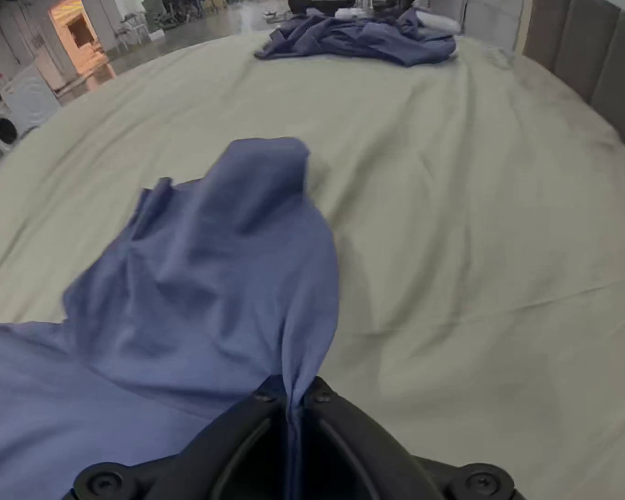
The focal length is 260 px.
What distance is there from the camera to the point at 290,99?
0.889 feet

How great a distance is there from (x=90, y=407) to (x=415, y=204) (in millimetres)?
303

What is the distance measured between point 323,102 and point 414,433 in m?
0.298

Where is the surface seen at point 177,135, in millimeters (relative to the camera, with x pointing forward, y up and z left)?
(254, 133, 149)

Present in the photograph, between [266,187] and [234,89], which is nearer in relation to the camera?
[266,187]

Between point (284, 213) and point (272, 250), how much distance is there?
37mm

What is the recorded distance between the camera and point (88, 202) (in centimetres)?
21.5

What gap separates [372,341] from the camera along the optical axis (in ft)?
0.427

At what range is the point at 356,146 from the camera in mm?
213

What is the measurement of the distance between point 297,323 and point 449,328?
91 millimetres

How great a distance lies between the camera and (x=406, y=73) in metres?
0.308

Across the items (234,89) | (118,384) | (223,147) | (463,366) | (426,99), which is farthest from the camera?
(234,89)

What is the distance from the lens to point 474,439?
9.7 centimetres

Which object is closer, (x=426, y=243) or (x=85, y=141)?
(x=426, y=243)

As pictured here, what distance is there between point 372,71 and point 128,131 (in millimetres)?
355

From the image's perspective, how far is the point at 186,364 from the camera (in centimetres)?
15.2

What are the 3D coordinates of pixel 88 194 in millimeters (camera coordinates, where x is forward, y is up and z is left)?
(222, 70, 253)

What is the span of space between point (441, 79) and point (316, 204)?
0.309 m

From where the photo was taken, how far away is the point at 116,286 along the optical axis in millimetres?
185

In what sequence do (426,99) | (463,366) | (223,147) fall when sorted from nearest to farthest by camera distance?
(463,366), (223,147), (426,99)

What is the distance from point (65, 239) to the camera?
18.9 cm

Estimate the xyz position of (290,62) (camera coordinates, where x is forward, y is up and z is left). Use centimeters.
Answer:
(35.2, 30.1, 2.9)

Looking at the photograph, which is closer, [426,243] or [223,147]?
[426,243]
